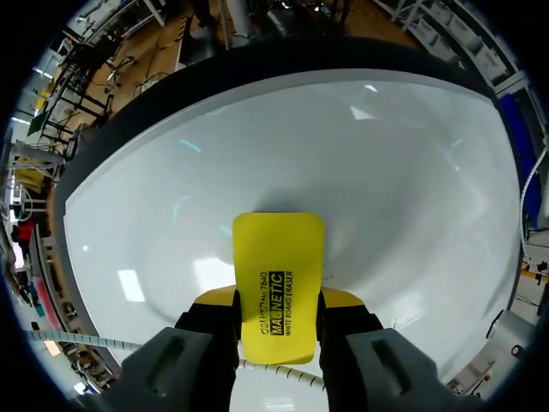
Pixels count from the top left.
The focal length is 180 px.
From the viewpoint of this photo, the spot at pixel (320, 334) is 7.3 cm away.
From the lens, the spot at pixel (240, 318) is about 8.3 cm away.
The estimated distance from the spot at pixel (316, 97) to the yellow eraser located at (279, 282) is 13.4 cm.
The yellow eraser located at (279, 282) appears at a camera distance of 8.5 cm.
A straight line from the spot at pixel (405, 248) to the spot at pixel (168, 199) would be 19.5 cm long.
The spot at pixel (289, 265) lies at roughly 8.5 cm from the camera.
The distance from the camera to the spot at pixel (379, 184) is 11.8 cm.
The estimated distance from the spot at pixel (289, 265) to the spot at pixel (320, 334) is 4.0 cm.
